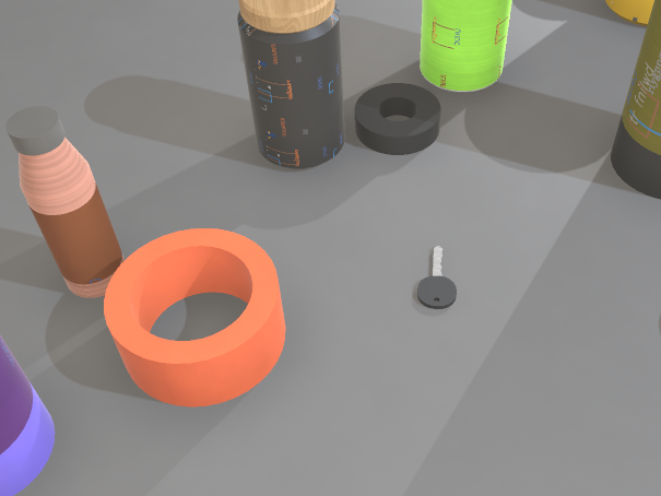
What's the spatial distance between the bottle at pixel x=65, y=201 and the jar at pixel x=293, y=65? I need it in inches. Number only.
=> 7.1
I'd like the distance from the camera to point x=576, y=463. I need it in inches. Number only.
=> 17.7
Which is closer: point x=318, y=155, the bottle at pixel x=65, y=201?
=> bottle at pixel x=65, y=201
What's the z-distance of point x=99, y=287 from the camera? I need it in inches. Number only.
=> 21.5
